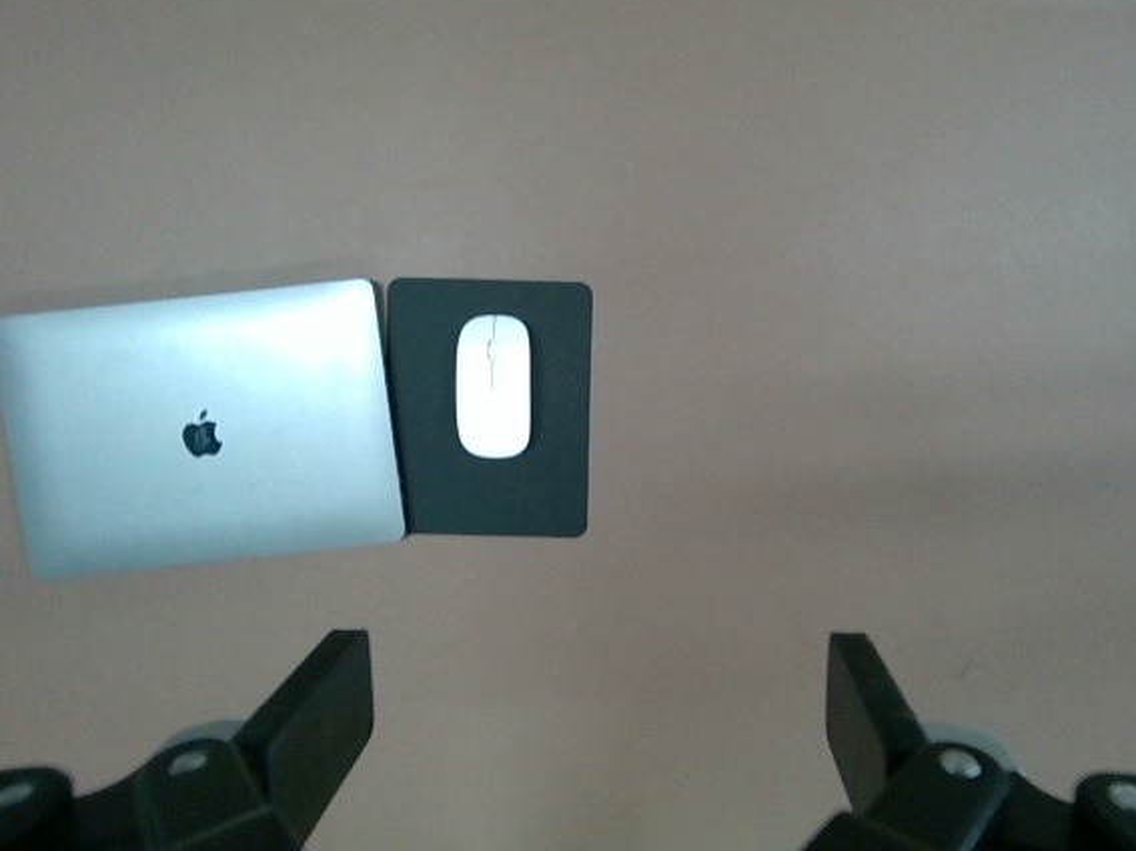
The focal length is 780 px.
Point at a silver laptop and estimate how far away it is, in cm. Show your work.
Position in the image: (197, 429)
Opposite edges: (184, 299), (212, 558)
Apparent size = sqrt((212 - 184)^2 + (558 - 299)^2) = 261 px
Physical size ≈ 20.8 cm
Distance from the camera = focal length * physical size / apparent size = 780 * 20.8 / 261 = 62.2 cm
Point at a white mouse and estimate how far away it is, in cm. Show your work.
Position in the image: (491, 371)
Opposite edges: (492, 315), (492, 457)
Apparent size = 457 - 315 = 142 px
Physical size ≈ 11.4 cm
Distance from the camera = focal length * physical size / apparent size = 780 * 11.4 / 142 = 62.6 cm
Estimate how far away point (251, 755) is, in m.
0.112
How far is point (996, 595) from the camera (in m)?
0.655
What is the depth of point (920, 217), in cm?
63.2
